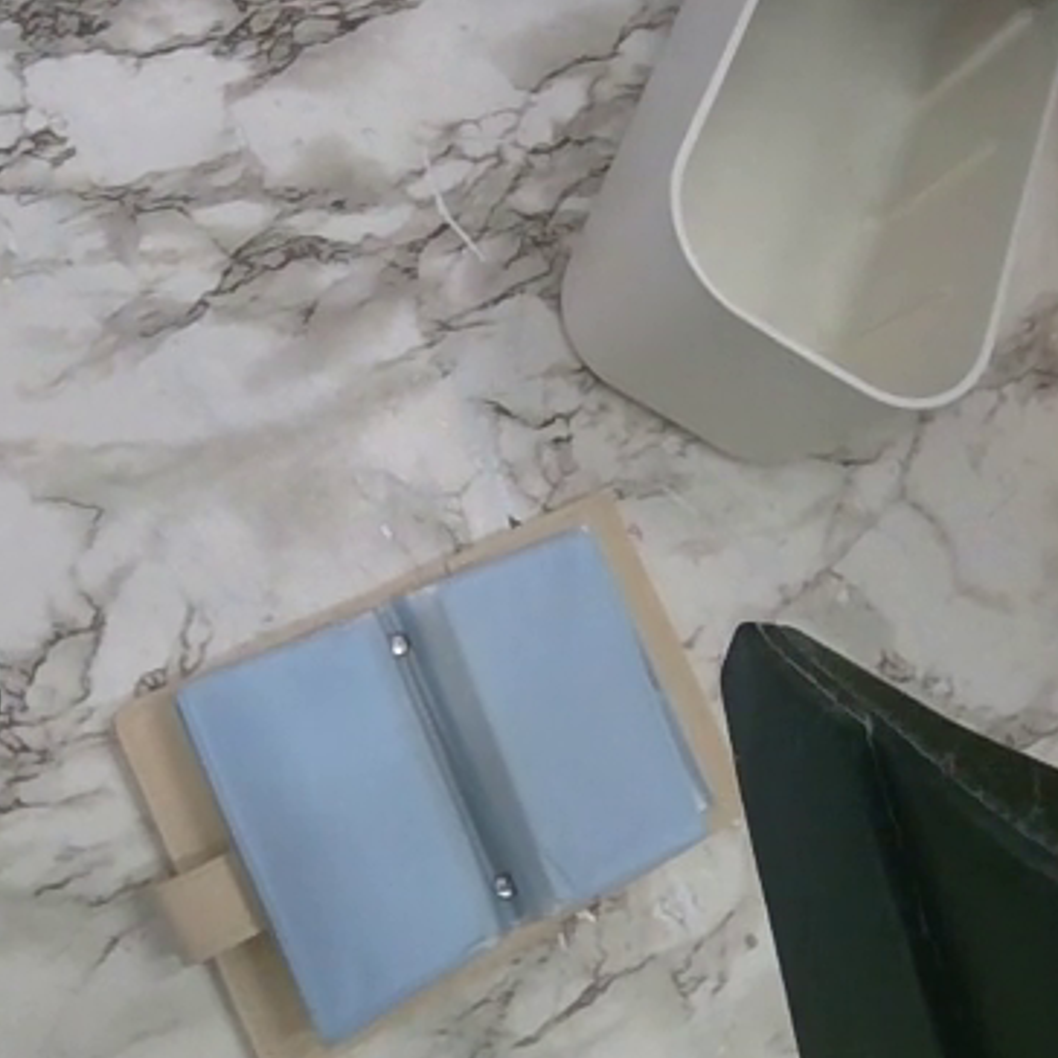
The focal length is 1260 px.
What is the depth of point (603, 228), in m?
0.362
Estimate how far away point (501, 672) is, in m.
0.345
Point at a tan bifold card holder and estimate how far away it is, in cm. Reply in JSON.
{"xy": [495, 733], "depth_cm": 34.1}
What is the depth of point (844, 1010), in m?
0.112
